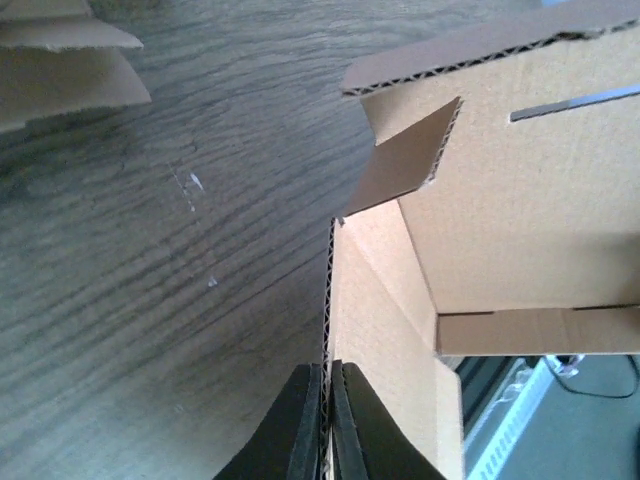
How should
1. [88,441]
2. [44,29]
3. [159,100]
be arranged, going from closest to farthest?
[44,29] < [88,441] < [159,100]

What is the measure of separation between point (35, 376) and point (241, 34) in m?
0.240

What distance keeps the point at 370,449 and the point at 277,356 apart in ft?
0.728

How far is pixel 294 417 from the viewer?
65mm

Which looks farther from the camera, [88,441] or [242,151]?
[242,151]

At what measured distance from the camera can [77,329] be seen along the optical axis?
20.0 centimetres

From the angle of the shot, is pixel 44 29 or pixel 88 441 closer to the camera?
pixel 44 29

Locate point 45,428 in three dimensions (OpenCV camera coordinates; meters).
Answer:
(-0.136, 0.090, 0.189)

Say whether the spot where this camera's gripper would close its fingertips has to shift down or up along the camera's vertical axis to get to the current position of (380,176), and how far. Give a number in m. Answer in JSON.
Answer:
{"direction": "up", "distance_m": 0.056}

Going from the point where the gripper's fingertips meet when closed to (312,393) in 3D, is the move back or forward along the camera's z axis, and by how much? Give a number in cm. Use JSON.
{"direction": "back", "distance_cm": 2.0}

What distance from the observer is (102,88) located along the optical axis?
0.189 metres

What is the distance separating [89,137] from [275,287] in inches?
5.60

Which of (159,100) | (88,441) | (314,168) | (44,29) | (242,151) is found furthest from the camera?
(314,168)

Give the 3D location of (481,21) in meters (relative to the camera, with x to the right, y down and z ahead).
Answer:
(0.190, -0.268, 0.467)

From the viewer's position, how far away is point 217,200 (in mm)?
251

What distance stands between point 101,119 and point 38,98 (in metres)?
0.043

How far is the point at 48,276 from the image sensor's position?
0.194 m

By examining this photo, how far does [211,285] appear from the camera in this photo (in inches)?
9.62

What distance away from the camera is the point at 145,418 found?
0.215 metres

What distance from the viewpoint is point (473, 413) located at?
0.394 m

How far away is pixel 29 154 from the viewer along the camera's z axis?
19.3 centimetres

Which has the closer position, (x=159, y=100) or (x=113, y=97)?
(x=113, y=97)

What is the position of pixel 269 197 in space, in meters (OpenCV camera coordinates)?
(-0.038, -0.032, 0.274)

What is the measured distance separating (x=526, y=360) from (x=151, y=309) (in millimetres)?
424

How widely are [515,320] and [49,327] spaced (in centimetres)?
28.7

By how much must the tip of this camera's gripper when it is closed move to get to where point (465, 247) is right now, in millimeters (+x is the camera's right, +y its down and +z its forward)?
(77, -32, 118)

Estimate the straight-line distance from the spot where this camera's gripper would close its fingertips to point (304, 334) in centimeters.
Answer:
19.1
